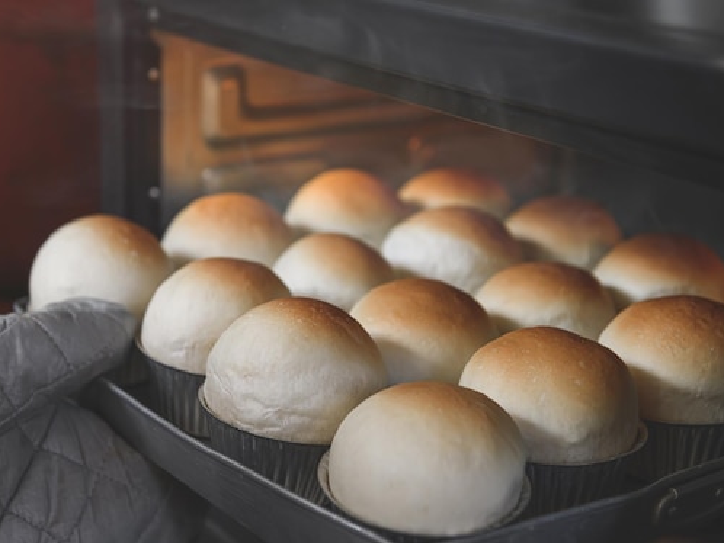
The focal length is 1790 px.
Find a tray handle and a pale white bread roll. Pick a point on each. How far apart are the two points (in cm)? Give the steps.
Tray handle: pixel (701, 497), depth ≈ 65.7 cm
Pale white bread roll: pixel (428, 460), depth ≈ 61.2 cm
Difference in the image plane ≈ 10.5 cm
Depth difference = 65.7 - 61.2 = 4.5 cm
Distance = √(difference in the image plane² + depth difference²) = √(10.5² + 4.5²) = 11.4 cm
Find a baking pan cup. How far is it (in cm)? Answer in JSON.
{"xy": [407, 536], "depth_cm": 61.5}
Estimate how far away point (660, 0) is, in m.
0.645
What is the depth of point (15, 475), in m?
0.730
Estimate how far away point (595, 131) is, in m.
0.635
